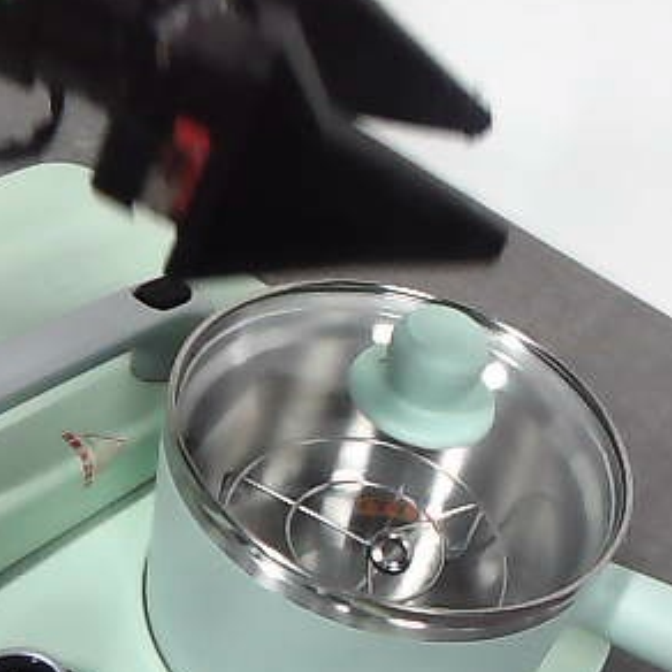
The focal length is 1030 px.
Across, is the lid @ [376, 505] bigger than 200 millimeters?
=> No.
What's the distance to the pot from the camera position?
=> About 321 millimeters.
how long the lid @ [376, 505] is?
=> About 152 millimeters.
